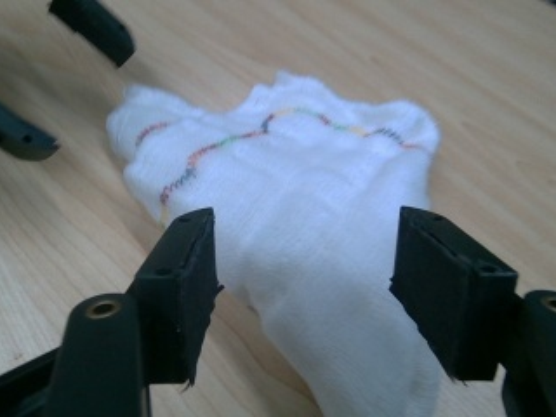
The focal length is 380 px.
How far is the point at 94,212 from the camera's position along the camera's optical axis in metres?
0.180

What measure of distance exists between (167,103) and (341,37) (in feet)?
0.459

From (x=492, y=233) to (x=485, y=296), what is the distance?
0.149m

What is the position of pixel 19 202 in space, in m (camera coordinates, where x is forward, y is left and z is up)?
(0.179, 0.124, 0.003)

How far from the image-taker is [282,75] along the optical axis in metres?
0.233

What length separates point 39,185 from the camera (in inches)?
7.27

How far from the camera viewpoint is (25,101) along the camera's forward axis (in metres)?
0.211

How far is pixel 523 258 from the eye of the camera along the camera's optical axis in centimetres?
19.0

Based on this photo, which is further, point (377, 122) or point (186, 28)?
point (186, 28)

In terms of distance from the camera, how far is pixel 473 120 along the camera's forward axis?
0.237 metres

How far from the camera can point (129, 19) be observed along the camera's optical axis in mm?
257

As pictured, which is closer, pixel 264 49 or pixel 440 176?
pixel 440 176

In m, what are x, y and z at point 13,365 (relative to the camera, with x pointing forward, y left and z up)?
(0.143, 0.103, -0.061)

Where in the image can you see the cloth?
(315, 216)

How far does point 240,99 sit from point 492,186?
0.502 feet

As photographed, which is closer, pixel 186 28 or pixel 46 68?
pixel 46 68

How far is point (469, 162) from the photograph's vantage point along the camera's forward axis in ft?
0.717

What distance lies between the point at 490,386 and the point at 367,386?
77mm
